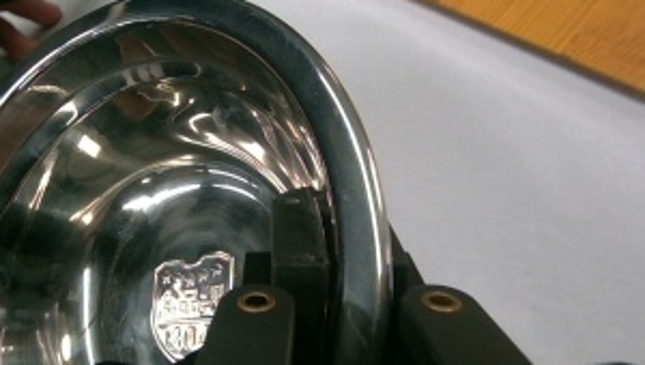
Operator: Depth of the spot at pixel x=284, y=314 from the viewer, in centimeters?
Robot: It's about 6.6 cm away.
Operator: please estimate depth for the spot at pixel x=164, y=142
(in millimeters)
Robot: The depth is 148 mm.
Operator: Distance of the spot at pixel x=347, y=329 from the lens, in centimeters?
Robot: Depth: 7.3 cm.
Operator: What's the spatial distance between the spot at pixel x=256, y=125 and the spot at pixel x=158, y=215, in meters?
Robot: roughly 0.051 m
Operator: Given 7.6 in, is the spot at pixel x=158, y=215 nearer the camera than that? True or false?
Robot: true
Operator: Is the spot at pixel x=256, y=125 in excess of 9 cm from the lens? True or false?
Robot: true
